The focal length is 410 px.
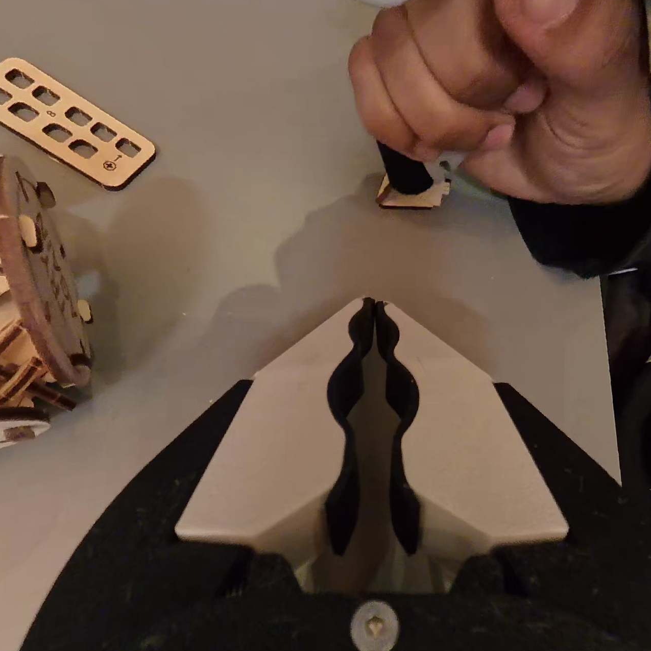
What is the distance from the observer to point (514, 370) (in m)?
0.18

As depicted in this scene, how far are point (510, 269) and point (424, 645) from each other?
7.26 inches

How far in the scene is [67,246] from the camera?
0.493 ft

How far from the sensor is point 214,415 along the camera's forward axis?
0.09 m

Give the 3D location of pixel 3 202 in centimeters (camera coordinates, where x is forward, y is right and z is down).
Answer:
(8.6, -5.7, -2.2)

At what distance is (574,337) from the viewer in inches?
7.57

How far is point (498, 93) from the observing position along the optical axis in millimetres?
108

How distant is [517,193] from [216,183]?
120 millimetres

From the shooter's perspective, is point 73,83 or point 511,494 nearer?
point 511,494

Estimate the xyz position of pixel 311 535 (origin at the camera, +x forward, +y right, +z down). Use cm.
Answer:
(6.7, -0.2, 3.5)

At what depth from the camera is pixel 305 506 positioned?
68 millimetres

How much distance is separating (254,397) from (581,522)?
0.223 ft

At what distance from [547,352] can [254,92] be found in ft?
0.59

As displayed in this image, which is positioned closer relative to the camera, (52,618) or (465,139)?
(52,618)

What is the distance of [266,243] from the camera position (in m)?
0.17

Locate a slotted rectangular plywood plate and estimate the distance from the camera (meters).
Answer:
(58, 123), 0.161 meters

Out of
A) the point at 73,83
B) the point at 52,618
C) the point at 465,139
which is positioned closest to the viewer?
the point at 52,618

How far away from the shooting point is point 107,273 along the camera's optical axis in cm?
15.0
